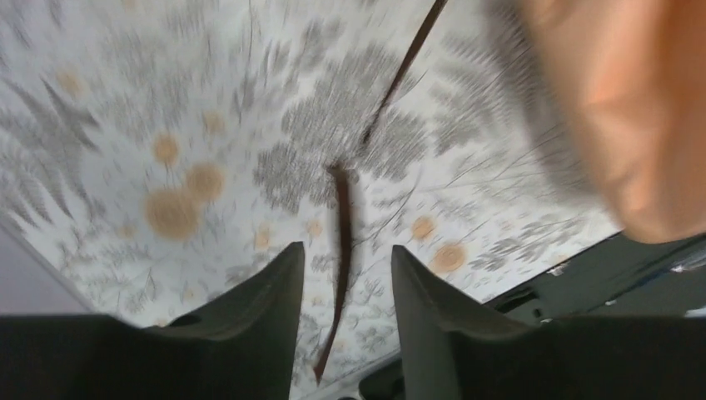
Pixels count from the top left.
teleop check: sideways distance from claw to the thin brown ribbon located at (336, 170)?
0.5 inches left, roughly.

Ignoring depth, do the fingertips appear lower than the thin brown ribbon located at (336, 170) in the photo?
Yes.

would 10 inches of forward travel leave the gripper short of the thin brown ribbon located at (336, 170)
no

